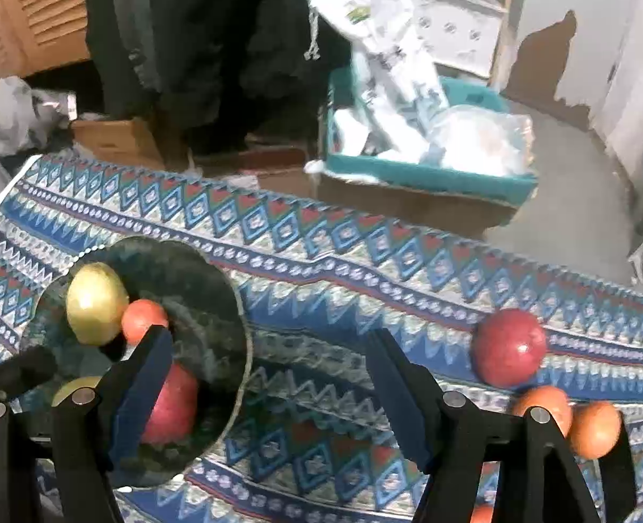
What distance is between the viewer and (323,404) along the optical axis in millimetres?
238

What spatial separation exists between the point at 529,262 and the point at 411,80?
0.339 m

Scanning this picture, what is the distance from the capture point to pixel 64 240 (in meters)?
0.333

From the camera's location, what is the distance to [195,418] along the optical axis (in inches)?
8.81

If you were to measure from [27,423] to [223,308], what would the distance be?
0.214 meters

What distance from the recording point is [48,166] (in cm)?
38.0

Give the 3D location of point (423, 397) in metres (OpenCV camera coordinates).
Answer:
(0.028, 0.036, 0.080)

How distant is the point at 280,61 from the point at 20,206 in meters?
0.505

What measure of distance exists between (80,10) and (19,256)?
553 millimetres

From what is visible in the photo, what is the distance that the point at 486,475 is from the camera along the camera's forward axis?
0.747 feet

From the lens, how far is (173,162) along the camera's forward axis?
0.819m

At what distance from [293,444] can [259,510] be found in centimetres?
6.0

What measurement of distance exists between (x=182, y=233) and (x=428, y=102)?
0.430m

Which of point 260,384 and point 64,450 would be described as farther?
point 260,384

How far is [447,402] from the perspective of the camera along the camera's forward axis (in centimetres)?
7.7

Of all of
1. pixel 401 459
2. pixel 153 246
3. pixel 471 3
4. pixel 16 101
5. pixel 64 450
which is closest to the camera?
pixel 64 450

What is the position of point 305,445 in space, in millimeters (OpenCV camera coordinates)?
(-7, 140, 220)

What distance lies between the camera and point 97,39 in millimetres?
402

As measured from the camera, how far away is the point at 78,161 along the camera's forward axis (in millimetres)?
385

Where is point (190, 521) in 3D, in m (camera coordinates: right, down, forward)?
(-0.093, 0.214, 0.186)

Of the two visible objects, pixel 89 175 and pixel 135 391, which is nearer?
pixel 135 391

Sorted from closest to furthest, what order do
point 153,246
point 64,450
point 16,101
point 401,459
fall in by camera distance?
point 64,450, point 401,459, point 153,246, point 16,101
